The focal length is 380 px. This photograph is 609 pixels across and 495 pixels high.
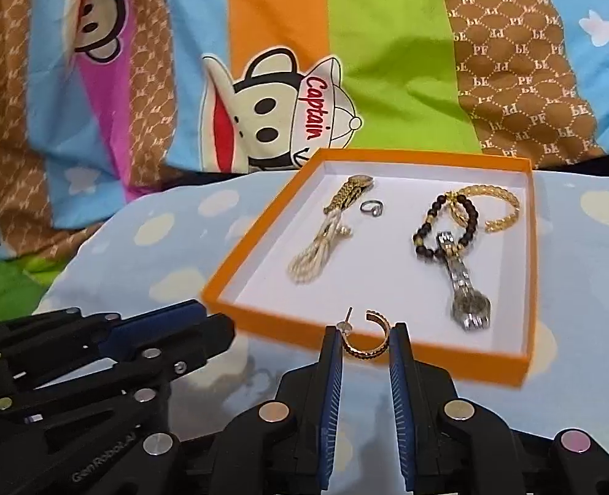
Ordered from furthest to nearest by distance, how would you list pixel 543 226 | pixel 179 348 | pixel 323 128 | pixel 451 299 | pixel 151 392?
pixel 323 128, pixel 543 226, pixel 451 299, pixel 179 348, pixel 151 392

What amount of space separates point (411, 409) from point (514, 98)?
1.241 ft

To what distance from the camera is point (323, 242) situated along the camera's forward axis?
0.953 feet

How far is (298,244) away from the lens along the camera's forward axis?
31.5 centimetres

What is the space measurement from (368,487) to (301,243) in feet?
0.656

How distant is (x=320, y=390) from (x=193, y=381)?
0.176 m

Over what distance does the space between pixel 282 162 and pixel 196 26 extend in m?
0.225

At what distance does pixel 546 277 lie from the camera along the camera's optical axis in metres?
0.220

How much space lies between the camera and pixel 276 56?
43.6 cm

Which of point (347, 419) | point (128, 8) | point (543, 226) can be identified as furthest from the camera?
point (128, 8)

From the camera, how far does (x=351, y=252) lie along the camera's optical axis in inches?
11.51

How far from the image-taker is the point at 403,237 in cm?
29.0

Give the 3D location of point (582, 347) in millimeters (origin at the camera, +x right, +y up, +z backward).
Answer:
(159, -60, -173)

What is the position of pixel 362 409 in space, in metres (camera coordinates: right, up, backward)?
(0.029, -0.087, -0.191)

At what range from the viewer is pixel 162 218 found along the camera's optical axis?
410 mm

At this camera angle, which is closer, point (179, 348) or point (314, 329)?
point (179, 348)

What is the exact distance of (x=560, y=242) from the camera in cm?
23.9

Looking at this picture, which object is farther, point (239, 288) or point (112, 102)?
point (112, 102)

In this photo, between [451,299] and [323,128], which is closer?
[451,299]

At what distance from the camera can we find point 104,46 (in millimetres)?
536

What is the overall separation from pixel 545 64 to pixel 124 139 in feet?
2.027

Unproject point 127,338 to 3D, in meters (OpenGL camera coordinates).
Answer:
(-0.073, -0.036, -0.140)

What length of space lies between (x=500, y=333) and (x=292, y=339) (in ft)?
0.412
